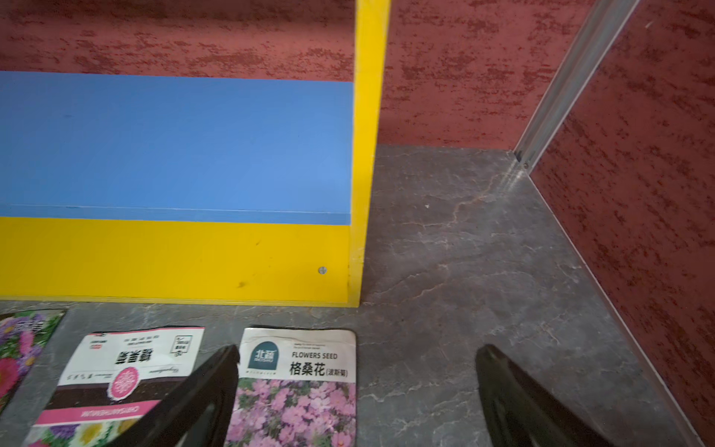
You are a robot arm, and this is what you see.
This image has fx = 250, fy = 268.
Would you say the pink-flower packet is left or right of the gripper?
left
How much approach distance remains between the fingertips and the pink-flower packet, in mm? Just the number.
73
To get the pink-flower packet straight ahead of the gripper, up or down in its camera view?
down
